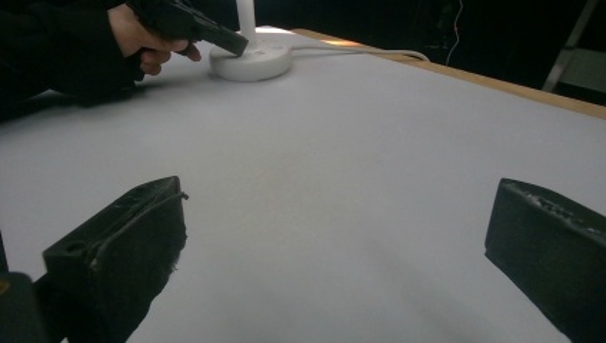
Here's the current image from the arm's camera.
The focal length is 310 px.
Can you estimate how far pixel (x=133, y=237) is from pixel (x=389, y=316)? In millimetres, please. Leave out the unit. 147
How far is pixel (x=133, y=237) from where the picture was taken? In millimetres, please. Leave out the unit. 66
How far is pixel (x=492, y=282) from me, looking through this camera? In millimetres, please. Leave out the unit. 183
